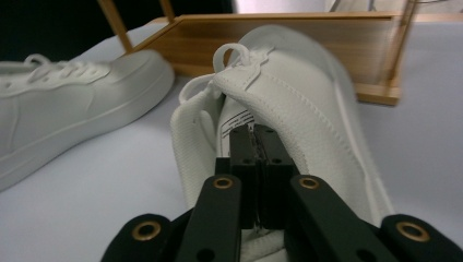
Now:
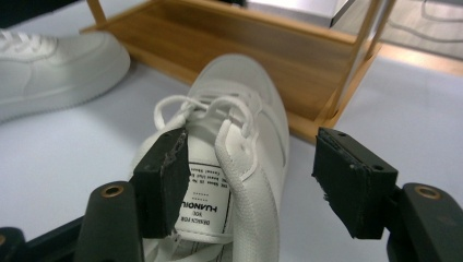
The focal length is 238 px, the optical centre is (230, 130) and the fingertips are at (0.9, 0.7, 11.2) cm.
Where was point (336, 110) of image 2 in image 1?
[397, 71]
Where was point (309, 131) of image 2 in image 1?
[373, 92]
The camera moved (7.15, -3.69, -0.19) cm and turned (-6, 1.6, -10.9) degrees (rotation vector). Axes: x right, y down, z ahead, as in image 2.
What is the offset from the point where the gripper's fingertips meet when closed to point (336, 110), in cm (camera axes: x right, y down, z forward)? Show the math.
In image 1: (397, 71)
Lens distortion: small
Corrected for the turn = (397, 71) rotated by (6, -1.6, 10.9) degrees = (402, 78)
Parallax in x = 402 - 336 = 66 px
Pixels from centre = 402 - 230 = 172 px
Depth = (focal length * move right - pixels from centre * move ahead) / parallax = (238 * 7.15 - 172 * (-0.19)) / 66 = (1701.7 - (-32.68)) / 66 = 1734.38 / 66 = 26.3 cm
Right of the camera = (x - centre x) * depth / focal length = (336 - 230) * 26.3 / 238 = 11.7 cm
Down from the camera = (y - centre y) * depth / focal length = (110 - 130) * 26.3 / 238 = -2.2 cm
Offset = (right, down, depth) - fingertips = (11.7, -2.2, 26.3) - (0.9, 0.7, 11.2) = (10.8, -2.9, 15.1) cm
Between the fingers? no
